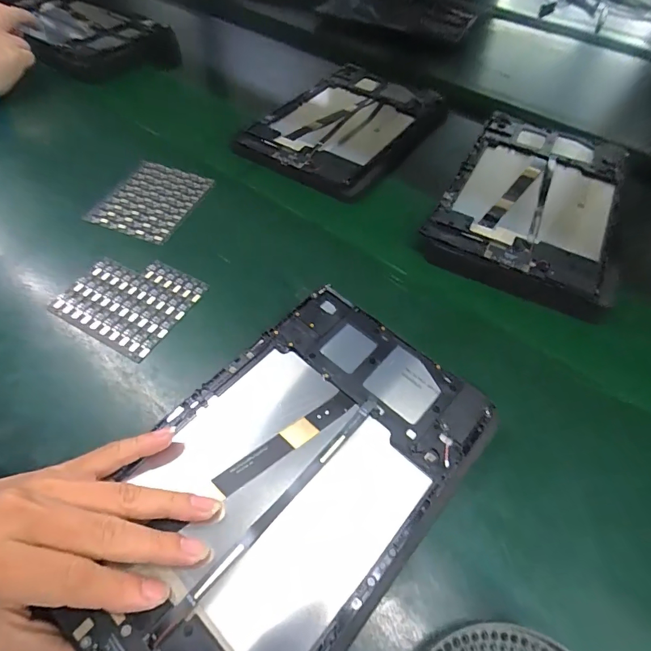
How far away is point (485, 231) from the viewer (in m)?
0.358

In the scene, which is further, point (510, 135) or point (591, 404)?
point (510, 135)

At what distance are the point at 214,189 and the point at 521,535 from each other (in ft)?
1.251

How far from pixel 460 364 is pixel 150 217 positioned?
30.6 cm

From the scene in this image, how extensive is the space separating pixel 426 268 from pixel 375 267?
0.152ft

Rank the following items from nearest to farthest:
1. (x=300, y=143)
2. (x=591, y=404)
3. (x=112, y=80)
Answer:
1. (x=591, y=404)
2. (x=300, y=143)
3. (x=112, y=80)

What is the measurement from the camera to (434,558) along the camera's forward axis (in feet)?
0.781

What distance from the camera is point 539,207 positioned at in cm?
38.2

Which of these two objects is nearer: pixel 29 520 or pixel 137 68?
pixel 29 520

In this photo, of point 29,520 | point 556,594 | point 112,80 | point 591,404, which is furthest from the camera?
point 112,80

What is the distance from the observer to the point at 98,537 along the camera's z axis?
0.622 ft

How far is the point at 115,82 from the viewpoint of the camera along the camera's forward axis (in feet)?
1.809

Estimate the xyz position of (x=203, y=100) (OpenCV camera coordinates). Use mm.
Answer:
(-162, -300, 550)

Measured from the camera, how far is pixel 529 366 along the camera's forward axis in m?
0.312

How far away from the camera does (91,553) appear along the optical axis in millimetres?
188

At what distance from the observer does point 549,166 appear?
41.9cm

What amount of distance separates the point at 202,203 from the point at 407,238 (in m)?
0.199

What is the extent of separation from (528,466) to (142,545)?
8.88 inches

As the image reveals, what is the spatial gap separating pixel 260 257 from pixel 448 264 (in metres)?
0.163

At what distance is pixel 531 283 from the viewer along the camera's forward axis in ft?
1.099

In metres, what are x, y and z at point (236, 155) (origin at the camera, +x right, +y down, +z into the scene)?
(-0.096, -0.183, 0.442)

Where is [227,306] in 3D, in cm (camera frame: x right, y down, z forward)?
(-7.9, -1.5, 33.4)

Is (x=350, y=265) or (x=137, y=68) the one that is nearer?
(x=350, y=265)
